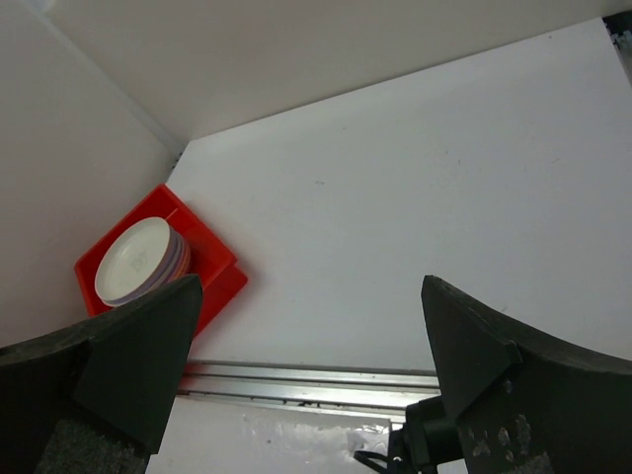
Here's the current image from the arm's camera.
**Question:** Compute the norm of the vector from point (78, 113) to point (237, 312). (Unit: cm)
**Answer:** Roughly 73 cm

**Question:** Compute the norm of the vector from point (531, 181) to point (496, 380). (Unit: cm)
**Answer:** Roughly 59 cm

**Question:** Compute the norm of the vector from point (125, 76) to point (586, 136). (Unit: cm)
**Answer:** Roughly 112 cm

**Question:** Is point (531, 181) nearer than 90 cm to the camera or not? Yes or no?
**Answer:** Yes

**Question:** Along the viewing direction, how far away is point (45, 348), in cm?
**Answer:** Roughly 8 cm

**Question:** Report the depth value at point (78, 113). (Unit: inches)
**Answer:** Roughly 39 in

